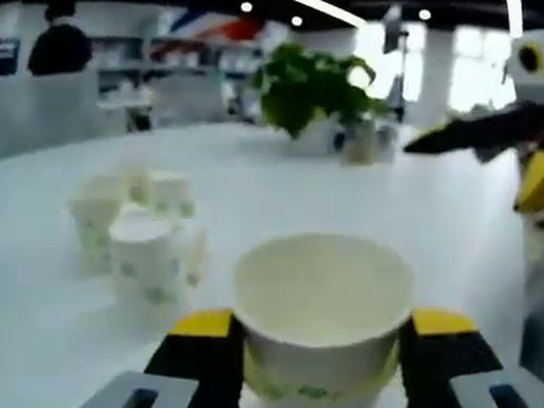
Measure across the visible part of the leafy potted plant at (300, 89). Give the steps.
Actual size ≈ 30.5 cm
Opposite edges: (260, 102), (369, 68)
Apparent size = √((369 - 260)² + (102 - 68)²) = 114 px
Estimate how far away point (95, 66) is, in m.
3.530
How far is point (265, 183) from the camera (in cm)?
55.4
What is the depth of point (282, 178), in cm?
60.1
